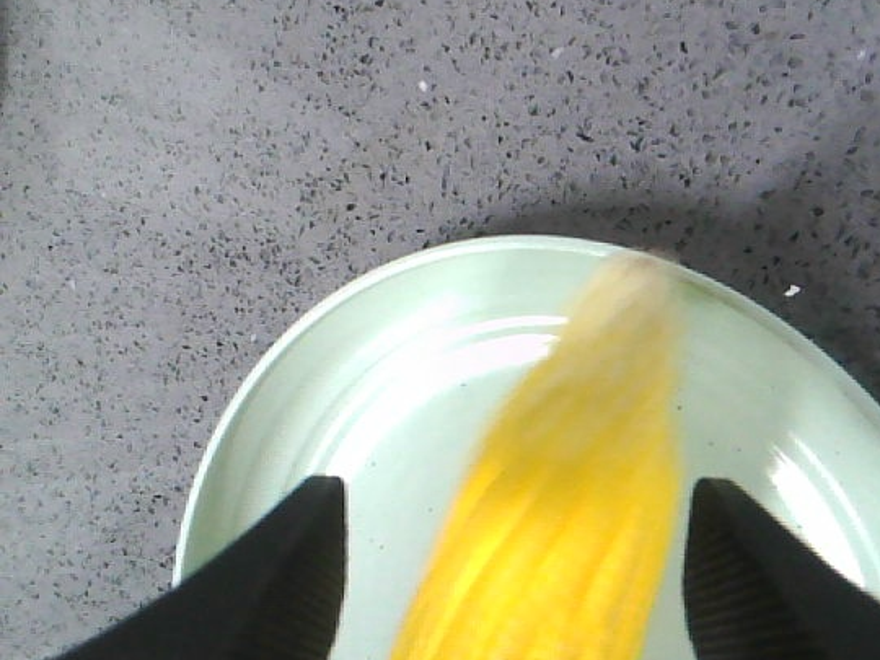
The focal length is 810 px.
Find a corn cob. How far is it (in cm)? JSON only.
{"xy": [519, 641], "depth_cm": 15.5}
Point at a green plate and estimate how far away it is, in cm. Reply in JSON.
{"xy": [378, 391], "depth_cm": 21.3}
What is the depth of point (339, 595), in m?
0.116
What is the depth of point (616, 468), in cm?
15.0
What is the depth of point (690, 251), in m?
0.195
